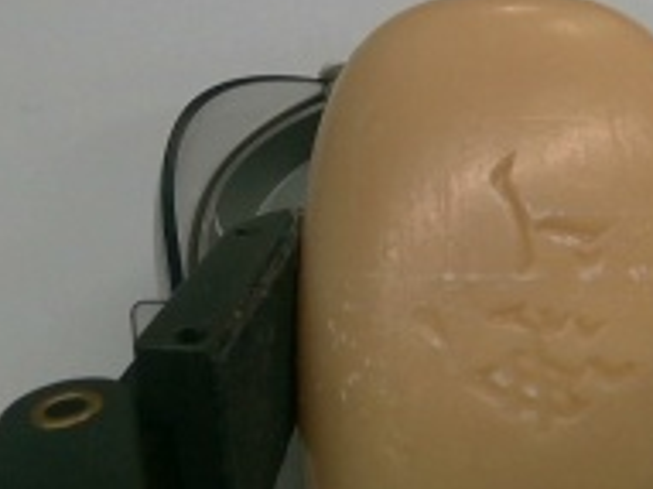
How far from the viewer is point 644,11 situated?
0.226m

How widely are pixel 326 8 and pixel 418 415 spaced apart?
0.591 ft

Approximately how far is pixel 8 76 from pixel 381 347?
7.16 inches

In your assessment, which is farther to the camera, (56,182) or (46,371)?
(56,182)

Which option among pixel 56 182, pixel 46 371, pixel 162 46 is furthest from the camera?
pixel 162 46

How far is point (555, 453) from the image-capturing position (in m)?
0.074

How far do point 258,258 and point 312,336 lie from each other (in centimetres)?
1.1

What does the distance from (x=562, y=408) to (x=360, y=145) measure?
0.039 meters

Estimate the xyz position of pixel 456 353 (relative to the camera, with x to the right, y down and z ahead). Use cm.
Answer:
(1.4, 1.2, 7.9)

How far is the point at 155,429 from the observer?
72 millimetres

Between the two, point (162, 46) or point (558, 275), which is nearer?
point (558, 275)

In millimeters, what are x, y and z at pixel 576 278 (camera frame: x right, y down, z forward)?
(27, 4, 79)

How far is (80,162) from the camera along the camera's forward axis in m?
0.209

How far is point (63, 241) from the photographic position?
0.198 metres

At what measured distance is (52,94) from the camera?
0.726 ft

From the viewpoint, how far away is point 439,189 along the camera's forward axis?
0.084m

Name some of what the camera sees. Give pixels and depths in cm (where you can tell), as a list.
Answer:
- soap bar [531,323]: 7.8 cm
- shallow grey dish [261,172]

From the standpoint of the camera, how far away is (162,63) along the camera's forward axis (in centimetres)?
22.5
